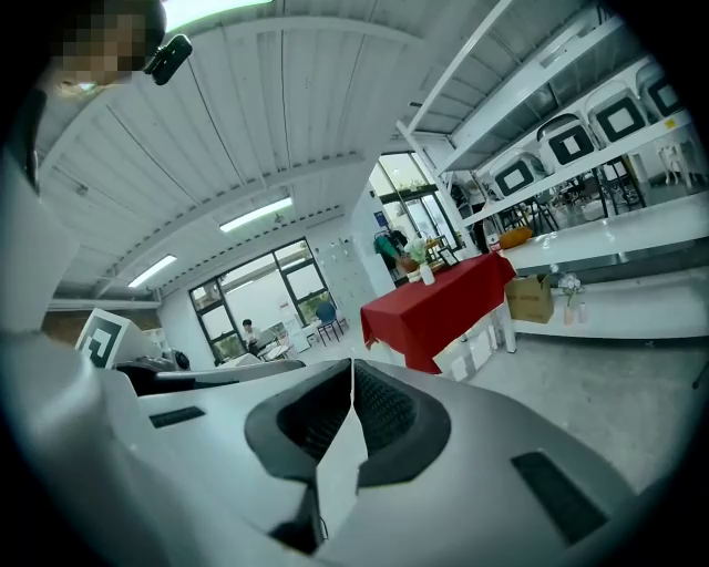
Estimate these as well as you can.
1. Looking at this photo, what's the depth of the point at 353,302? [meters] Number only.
3.694
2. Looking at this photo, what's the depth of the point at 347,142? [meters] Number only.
2.082
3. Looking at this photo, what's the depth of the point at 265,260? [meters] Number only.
3.905
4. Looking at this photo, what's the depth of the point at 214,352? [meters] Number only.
3.428
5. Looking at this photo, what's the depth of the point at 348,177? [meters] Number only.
3.046
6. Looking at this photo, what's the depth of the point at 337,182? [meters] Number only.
3.050
